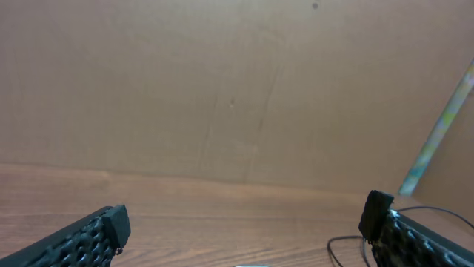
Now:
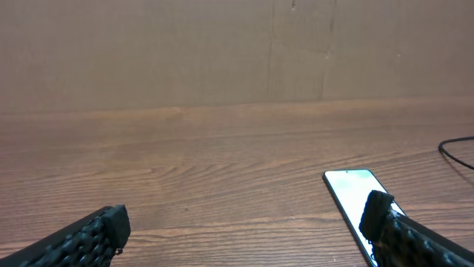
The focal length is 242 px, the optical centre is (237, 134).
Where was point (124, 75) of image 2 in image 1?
[53, 132]
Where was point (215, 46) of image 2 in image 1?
[157, 122]
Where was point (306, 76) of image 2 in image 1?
[235, 160]
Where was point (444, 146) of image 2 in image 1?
[331, 244]
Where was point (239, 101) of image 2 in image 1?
[170, 174]
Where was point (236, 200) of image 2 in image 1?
out of view
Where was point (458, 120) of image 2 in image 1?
[345, 218]
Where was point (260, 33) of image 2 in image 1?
[200, 119]
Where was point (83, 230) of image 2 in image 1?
on the gripper
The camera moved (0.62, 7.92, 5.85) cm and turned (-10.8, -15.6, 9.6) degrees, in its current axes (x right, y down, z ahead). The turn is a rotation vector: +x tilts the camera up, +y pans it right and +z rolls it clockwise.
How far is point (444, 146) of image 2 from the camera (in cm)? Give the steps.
Match in image 1: (331, 244)
Lens distortion: small
With the camera's turn undone = (331, 244) rotated by (10.8, 15.6, -9.6) degrees = (425, 182)
Parallax in y = 182 - 146 = 36 px
Pixels from centre = 182 - 134 = 48 px
Depth = (focal length * move down - pixels from centre * move ahead) / parallax = (242 * 7.92 - 48 * 5.85) / 36 = (1916.64 - 280.8) / 36 = 1635.84 / 36 = 45.4 cm
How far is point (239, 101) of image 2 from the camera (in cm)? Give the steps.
Match in image 1: (170, 174)
Lens distortion: small
With the camera's turn undone = (170, 174) rotated by (10.8, 15.6, -9.6) degrees = (241, 132)
Parallax in y = 132 - 101 = 31 px
Pixels from centre = 132 - 134 = -2 px
Depth = (focal length * move down - pixels from centre * move ahead) / parallax = (242 * 7.92 - (-2) * 5.85) / 31 = (1916.64 - (-11.7)) / 31 = 1928.34 / 31 = 62.2 cm
